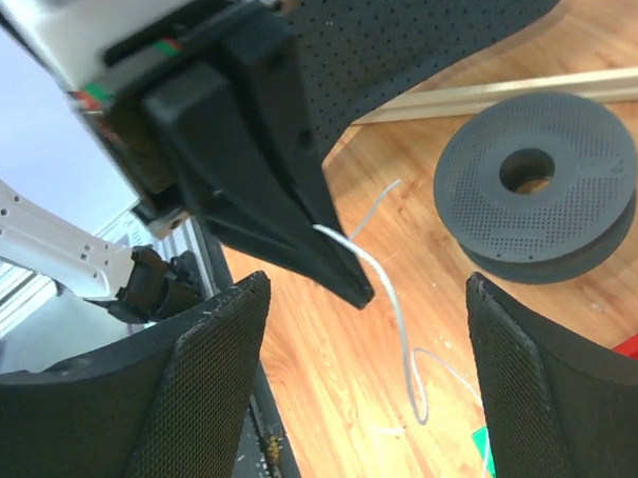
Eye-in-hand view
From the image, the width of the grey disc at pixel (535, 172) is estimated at 19.4 centimetres.
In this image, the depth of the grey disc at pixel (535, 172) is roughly 48.1 centimetres.
